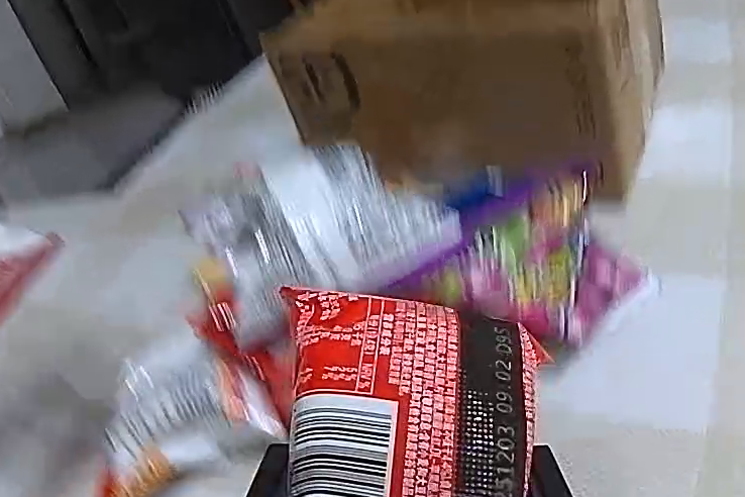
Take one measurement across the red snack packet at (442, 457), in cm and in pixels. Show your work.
Physical size ~ 4.3 cm
Edge pixels: (290, 450), (529, 461)
Size in pixels = sqrt((529 - 290)**2 + (461 - 450)**2) = 239 px
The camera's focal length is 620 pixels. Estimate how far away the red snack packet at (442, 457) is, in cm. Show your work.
Depth = focal length * physical size / size in pixels = 620 * 4.3 / 239 = 11.2 cm
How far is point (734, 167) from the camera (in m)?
0.325
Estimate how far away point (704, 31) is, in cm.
46.2
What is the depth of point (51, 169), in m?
2.637
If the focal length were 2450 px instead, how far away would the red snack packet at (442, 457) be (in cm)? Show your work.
Depth = focal length * physical size / size in pixels = 2450 * 4.3 / 239 = 44.1 cm
